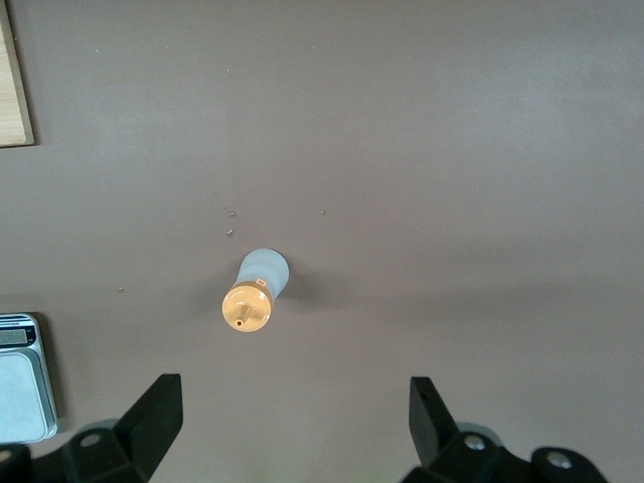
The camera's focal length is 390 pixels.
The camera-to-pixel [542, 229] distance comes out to 568 millimeters.
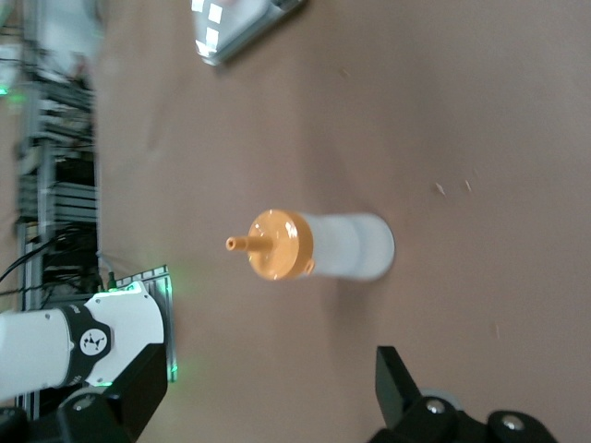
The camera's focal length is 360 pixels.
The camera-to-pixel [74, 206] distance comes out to 1431 millimeters.
